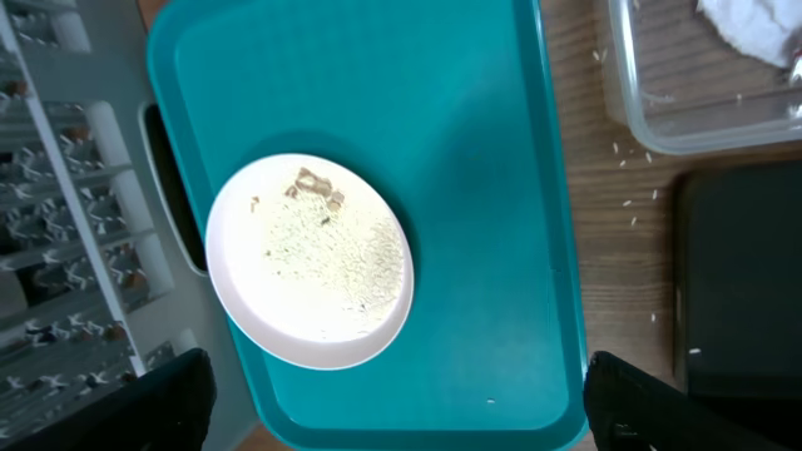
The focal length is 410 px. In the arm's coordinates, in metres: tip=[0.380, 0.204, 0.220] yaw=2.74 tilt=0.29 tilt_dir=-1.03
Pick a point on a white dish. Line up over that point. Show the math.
White dish: pixel (241, 288)
Where the gripper would land: (469, 195)
Offset right in the image ≈ -0.201 m
Offset up in the image ≈ -0.095 m
Image right, in the arm's axes = (cos(yaw), sin(yaw)) = (cos(2.74), sin(2.74)) = (-0.920, 0.391)
Image up, in the arm's axes = (-sin(yaw), cos(yaw)) = (-0.391, -0.920)
Move = offset right × image right + offset up × image up = -0.201 × (-0.920, 0.391) + (-0.095) × (-0.391, -0.920) = (0.222, 0.009) m
Goal = tip + move = (0.380, 0.204) + (0.222, 0.009) = (0.602, 0.213) m
Length of the move = √(0.222² + 0.009²) = 0.222 m
Already lined up (within 0.02 m)? 0.222 ≥ 0.02, so no
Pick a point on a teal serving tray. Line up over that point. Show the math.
Teal serving tray: pixel (394, 87)
Where the gripper would land: (469, 195)
Offset right in the image ≈ -0.058 m
Offset up in the image ≈ 0.078 m
Image right, in the arm's axes = (cos(yaw), sin(yaw)) = (cos(2.74), sin(2.74)) = (-0.920, 0.391)
Image up, in the arm's axes = (-sin(yaw), cos(yaw)) = (-0.391, -0.920)
Move = offset right × image right + offset up × image up = -0.058 × (-0.920, 0.391) + 0.078 × (-0.391, -0.920) = (0.023, -0.094) m
Goal = tip + move = (0.380, 0.204) + (0.023, -0.094) = (0.403, 0.110) m
Length of the move = √(0.023² + (-0.094)²) = 0.097 m
Already lined up (within 0.02 m)? 0.097 ≥ 0.02, so no
